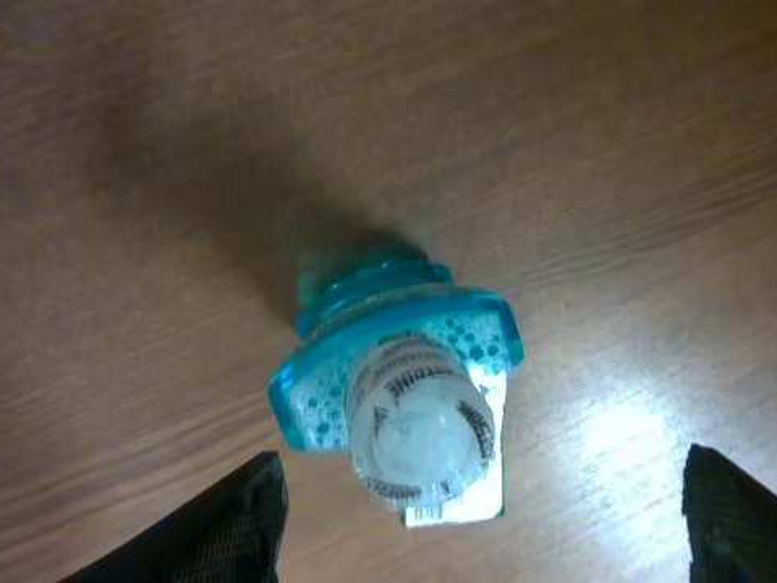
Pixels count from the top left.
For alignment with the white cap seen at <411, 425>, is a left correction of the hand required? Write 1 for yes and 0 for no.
1
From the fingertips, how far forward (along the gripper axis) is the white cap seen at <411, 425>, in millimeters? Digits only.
13
